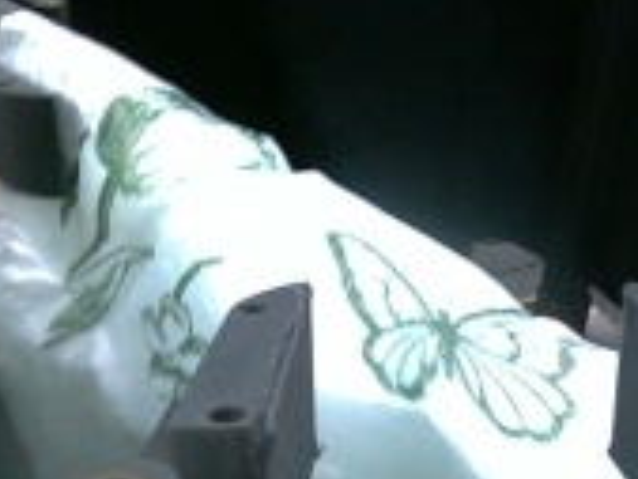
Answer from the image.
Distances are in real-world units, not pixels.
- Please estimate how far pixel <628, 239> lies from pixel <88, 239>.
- about 1582 mm
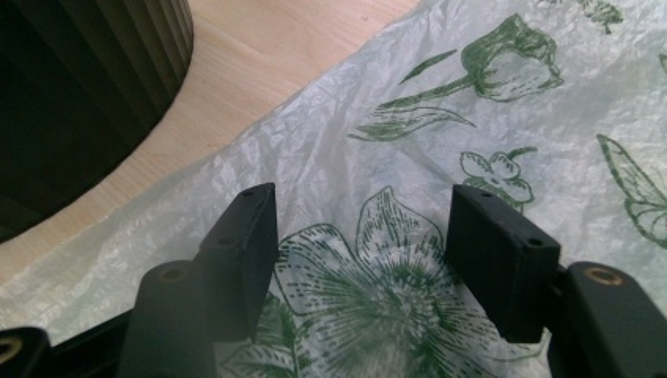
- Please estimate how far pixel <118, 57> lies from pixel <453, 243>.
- about 121 mm
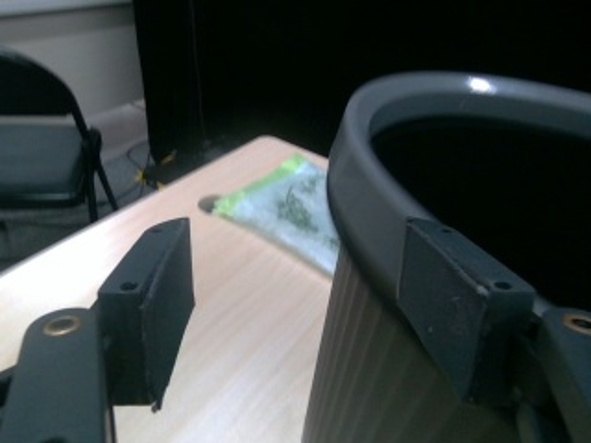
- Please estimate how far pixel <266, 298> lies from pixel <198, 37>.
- about 1330 mm
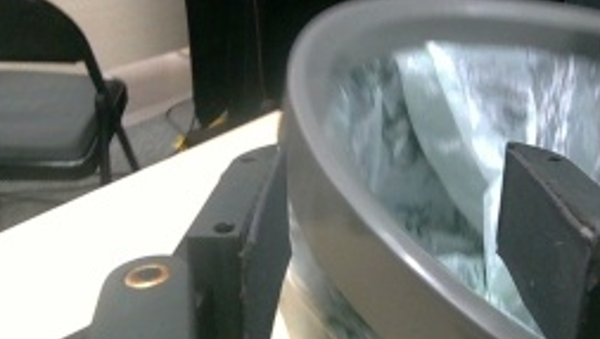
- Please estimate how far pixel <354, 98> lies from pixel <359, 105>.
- about 4 mm
